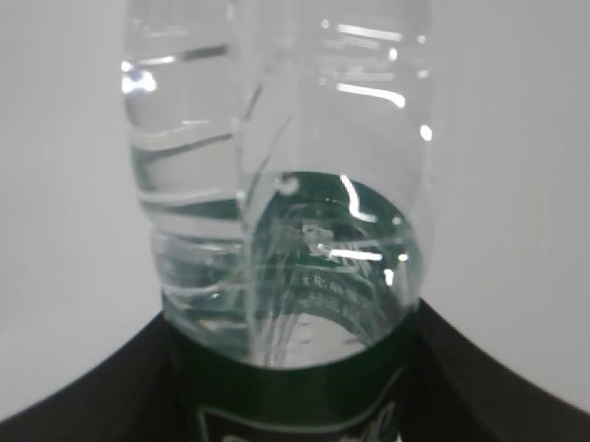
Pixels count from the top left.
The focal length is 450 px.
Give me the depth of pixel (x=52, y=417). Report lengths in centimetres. 6.5 centimetres
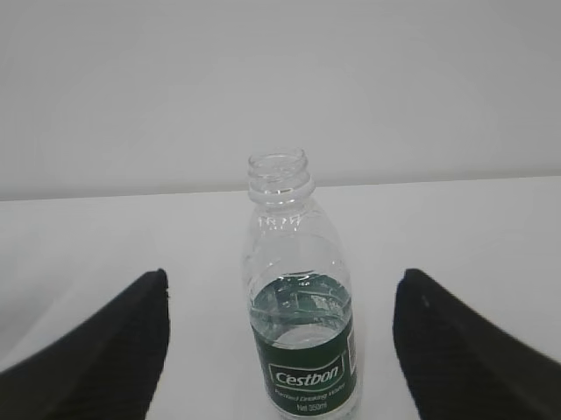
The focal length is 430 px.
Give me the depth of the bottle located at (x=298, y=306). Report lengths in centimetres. 21.8 centimetres
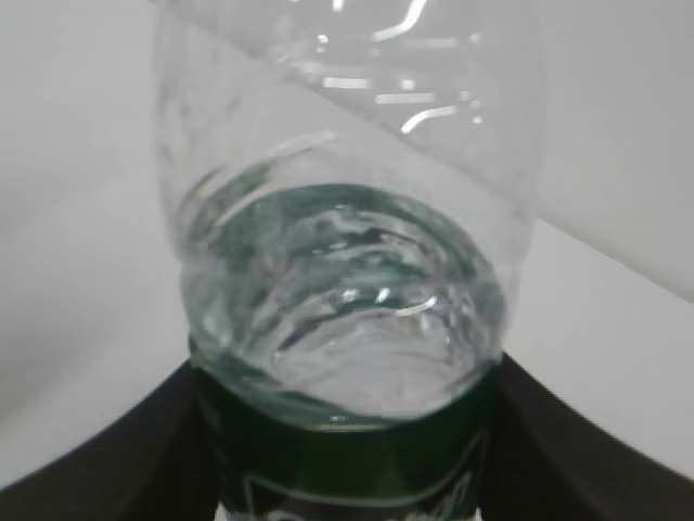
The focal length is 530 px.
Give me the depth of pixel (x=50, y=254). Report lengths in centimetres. 29.0 centimetres
